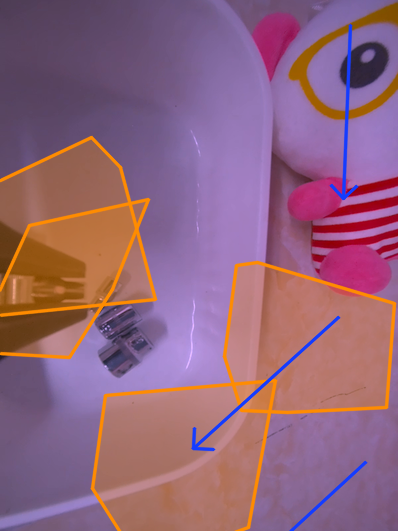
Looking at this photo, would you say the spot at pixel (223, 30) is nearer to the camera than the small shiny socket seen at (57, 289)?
no
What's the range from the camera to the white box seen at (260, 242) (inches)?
Estimated at 5.0 in.
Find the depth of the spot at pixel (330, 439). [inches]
Somewhere near 9.3 in.
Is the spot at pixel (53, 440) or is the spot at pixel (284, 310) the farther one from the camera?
The spot at pixel (284, 310) is more distant.
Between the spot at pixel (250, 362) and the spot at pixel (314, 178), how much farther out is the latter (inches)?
It's 2.3 in deeper.
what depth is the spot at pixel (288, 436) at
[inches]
Estimated at 8.5 in.
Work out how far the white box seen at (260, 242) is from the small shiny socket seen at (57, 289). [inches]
They're about 3.7 in apart.
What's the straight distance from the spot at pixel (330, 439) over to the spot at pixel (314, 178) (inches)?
About 11.0 in apart.
